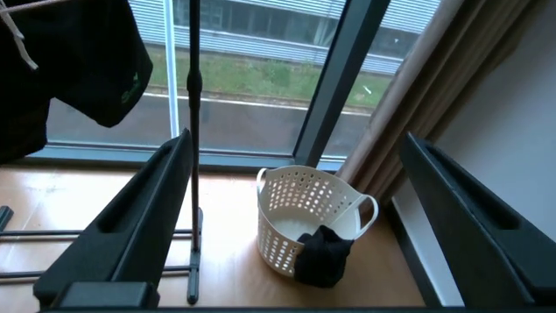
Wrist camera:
Question: how far away is the spot at pixel (304, 47) from the camera in this shot
[meters]
Answer: 1.24 meters

Question: the depth at the spot at pixel (278, 41)? [meters]
Answer: 1.21 meters

Question: ok so the spot at pixel (409, 112) and the spot at pixel (256, 100), which one is further away from the camera in this shot
Answer: The spot at pixel (256, 100)

Question: The spot at pixel (298, 50) closer than 2 meters to the lens? Yes or no?
Answer: Yes

Question: Distance from the spot at pixel (409, 112) to the spot at pixel (298, 50)? [meters]
Answer: 0.54 meters

